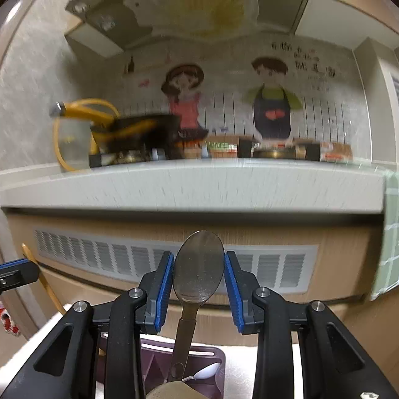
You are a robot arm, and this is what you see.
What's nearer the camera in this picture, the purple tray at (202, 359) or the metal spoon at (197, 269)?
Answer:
the metal spoon
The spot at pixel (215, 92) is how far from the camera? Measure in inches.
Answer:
~28.4 inches
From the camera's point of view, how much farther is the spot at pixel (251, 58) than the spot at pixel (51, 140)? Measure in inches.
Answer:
~4.5 inches
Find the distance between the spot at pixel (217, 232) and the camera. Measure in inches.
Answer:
~9.4 inches
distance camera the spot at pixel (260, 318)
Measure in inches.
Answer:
~2.5 inches
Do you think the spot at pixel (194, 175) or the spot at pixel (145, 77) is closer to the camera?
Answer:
the spot at pixel (194, 175)
